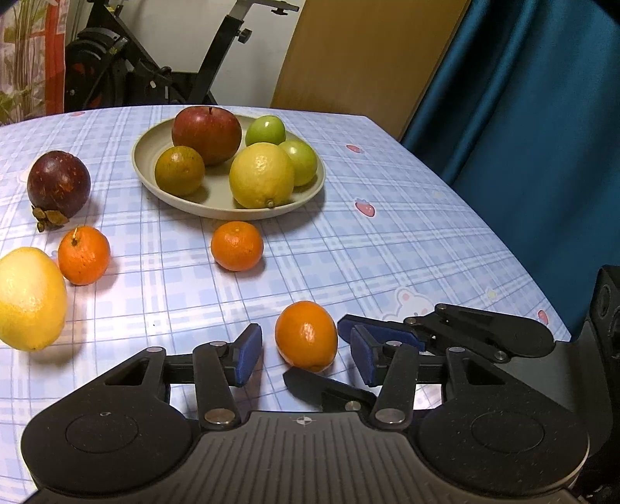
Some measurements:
Can the hand, opened 100 millimeters, get around the lemon at [261, 177]? Answer: Yes.
Looking at this photo, what's the depth of the lemon at [261, 177]? Answer: Maybe 210 millimeters.
Tell me the distance from the camera to the red apple at [212, 130]. Answer: Around 230 millimeters.
